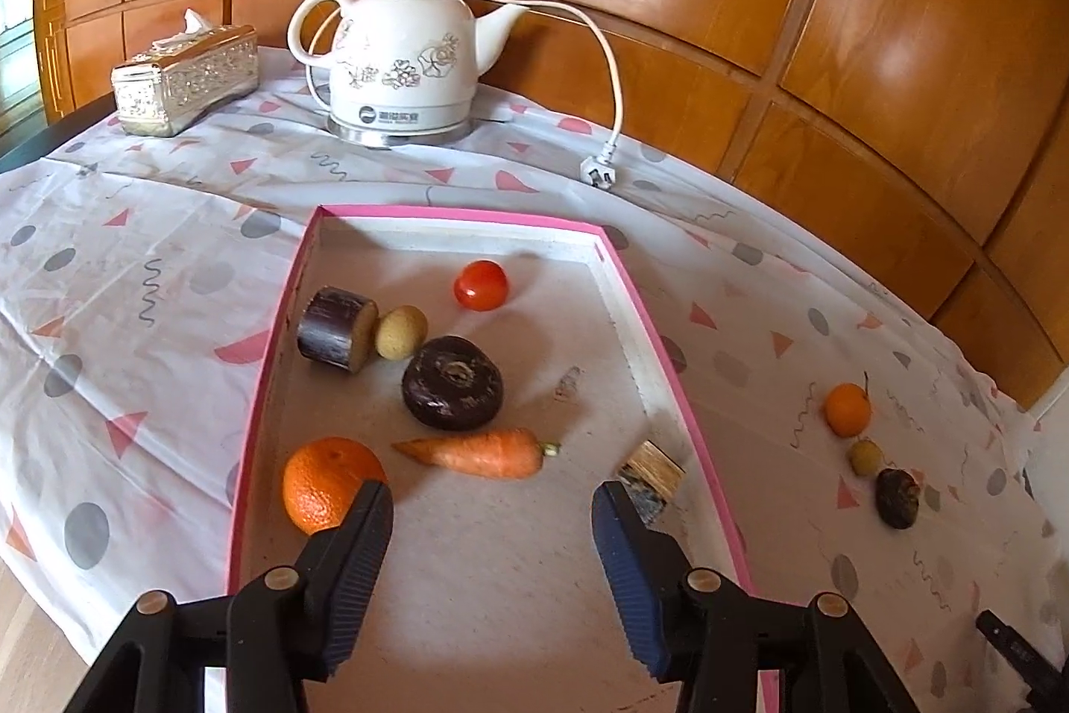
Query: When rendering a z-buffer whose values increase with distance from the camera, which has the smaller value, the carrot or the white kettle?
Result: the carrot
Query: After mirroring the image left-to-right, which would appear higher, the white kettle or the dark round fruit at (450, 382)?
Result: the white kettle
